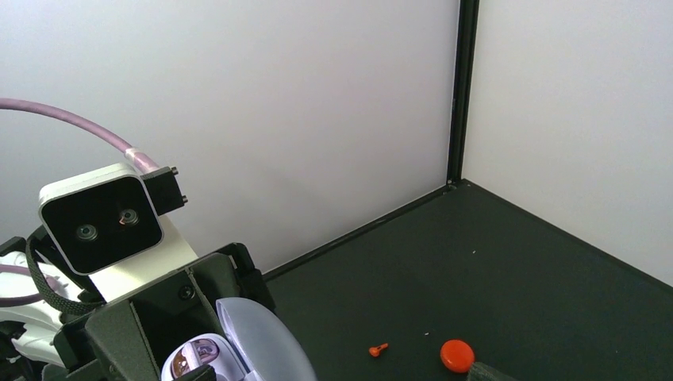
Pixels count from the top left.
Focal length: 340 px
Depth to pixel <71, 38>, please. About 452 millimetres
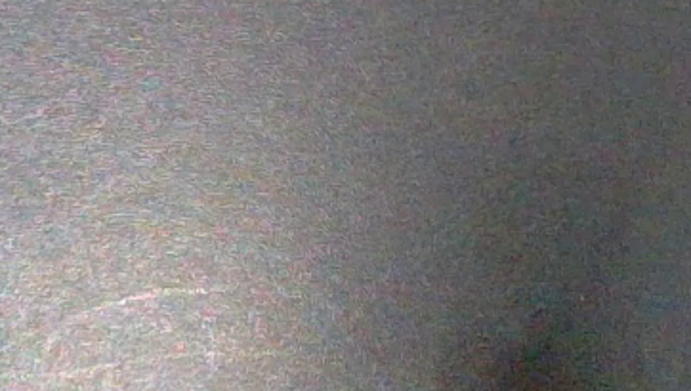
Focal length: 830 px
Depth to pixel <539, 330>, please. About 107 millimetres
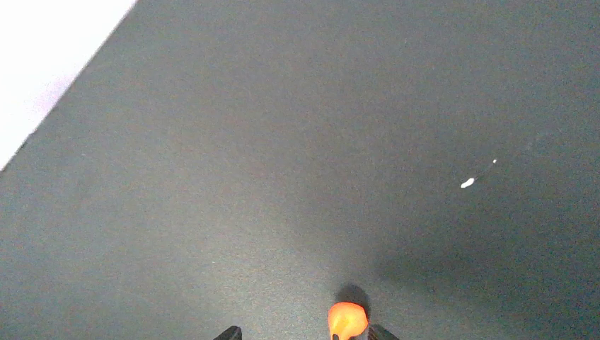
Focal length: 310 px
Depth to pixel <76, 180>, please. About 235 millimetres
